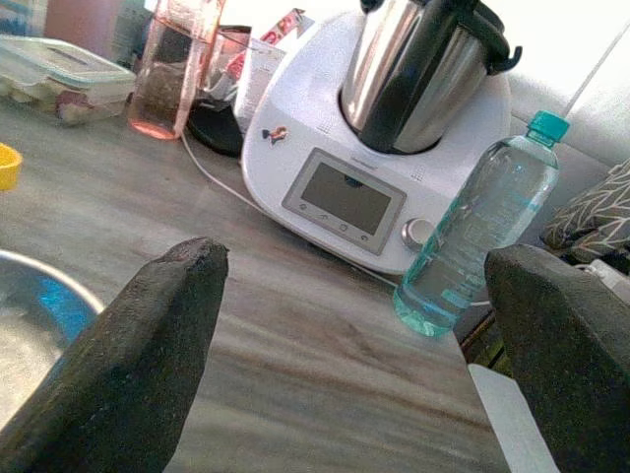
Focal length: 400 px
Q: From the camera, how far is the surface at [274, 84]?
a. 29.0 cm b. 49.0 cm
A: b. 49.0 cm
Q: Need the closer of the surface at [601, 429] and the surface at [71, 88] to the camera.
a. the surface at [71, 88] b. the surface at [601, 429]
A: b. the surface at [601, 429]
Q: Guess how far the surface at [159, 268] is from the lens.
a. 16.1 cm b. 7.5 cm c. 3.5 cm d. 34.8 cm
A: b. 7.5 cm
Q: Give the depth of the surface at [437, 50] relative to the camera.
a. 8.3 cm b. 14.1 cm c. 24.0 cm d. 41.0 cm
A: d. 41.0 cm
Q: How far back from the lens is the surface at [282, 204]?
a. 44.3 cm b. 25.8 cm
A: a. 44.3 cm
Q: The surface at [93, 107] — depth?
a. 47.1 cm b. 77.9 cm
A: a. 47.1 cm
Q: Straight-line distance, the surface at [159, 268] to the surface at [71, 88]?
a. 45.8 cm b. 30.2 cm
A: a. 45.8 cm
